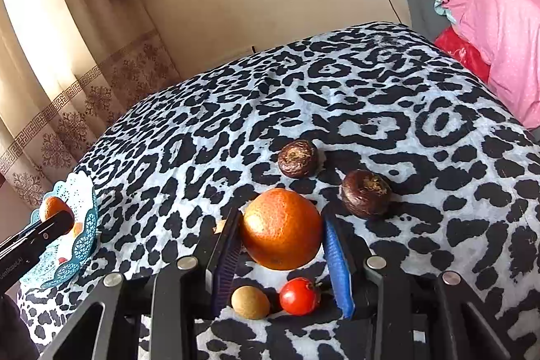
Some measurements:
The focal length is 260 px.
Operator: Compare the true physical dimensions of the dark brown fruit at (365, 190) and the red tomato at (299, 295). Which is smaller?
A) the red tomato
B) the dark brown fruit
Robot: A) the red tomato
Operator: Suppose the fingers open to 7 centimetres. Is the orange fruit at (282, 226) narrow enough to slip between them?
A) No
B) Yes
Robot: B) Yes
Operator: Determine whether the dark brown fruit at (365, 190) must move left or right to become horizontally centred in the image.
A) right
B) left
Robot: B) left
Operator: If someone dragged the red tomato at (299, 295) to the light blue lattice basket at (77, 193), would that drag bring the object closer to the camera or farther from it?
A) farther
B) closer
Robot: A) farther
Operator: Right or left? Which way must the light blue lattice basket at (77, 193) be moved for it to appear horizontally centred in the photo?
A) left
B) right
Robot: B) right
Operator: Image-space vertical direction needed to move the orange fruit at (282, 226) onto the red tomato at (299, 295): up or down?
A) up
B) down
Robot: B) down
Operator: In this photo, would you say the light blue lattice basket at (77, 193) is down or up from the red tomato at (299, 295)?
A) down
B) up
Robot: B) up
